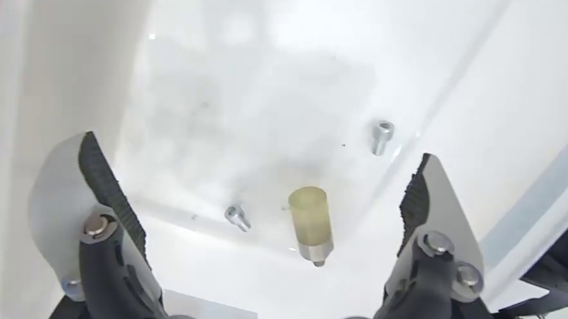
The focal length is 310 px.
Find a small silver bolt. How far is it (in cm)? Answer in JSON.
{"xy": [382, 130], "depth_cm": 19.5}
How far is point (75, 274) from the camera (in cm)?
8.2
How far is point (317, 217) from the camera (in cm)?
18.9
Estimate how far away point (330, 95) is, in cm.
18.5
